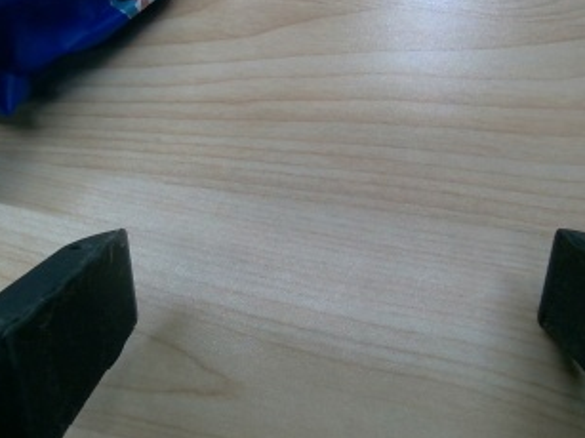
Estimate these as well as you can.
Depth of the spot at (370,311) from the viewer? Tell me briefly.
Looking through the camera, the spot at (370,311) is about 99mm away.
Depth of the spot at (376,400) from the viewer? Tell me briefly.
Looking through the camera, the spot at (376,400) is about 90mm away.
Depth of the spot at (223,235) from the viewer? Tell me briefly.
Looking through the camera, the spot at (223,235) is about 112mm away.
